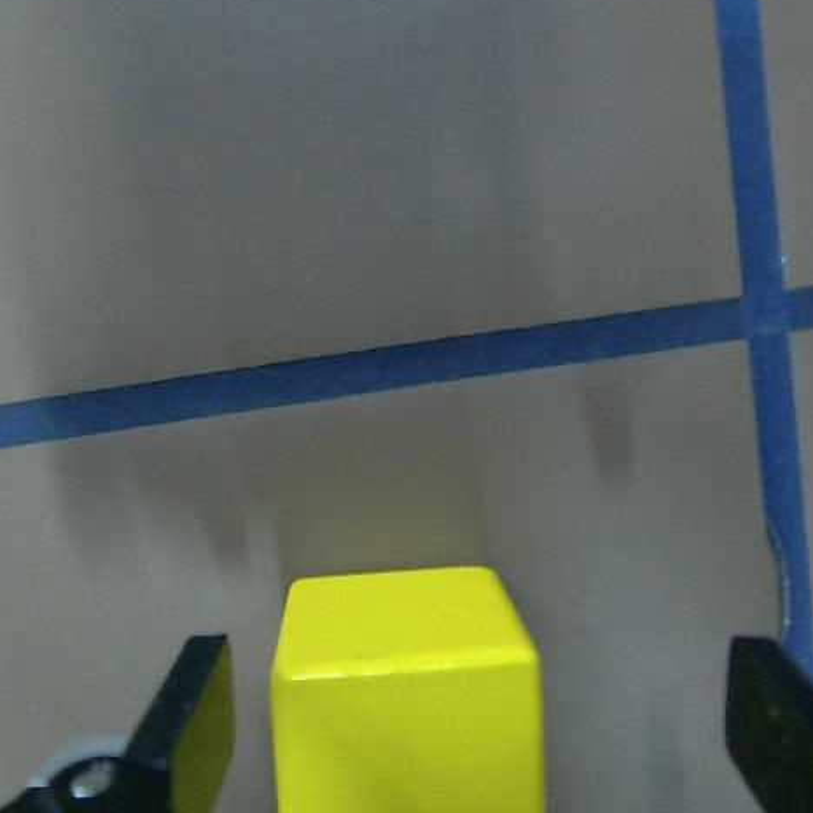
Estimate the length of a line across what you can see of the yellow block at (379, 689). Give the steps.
Actual size: about 5.0 cm
Edges: (271, 689), (539, 689)
Size in pixels = 539 - 271 = 268 px
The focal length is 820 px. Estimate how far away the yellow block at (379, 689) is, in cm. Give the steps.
Depth = focal length * actual size / size in pixels = 820 * 5.0 / 268 = 15.3 cm
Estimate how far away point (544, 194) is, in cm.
19.3
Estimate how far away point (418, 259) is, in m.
0.193
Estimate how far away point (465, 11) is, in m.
0.186
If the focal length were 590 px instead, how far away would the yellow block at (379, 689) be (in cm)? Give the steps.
Depth = focal length * actual size / size in pixels = 590 * 5.0 / 268 = 11.0 cm
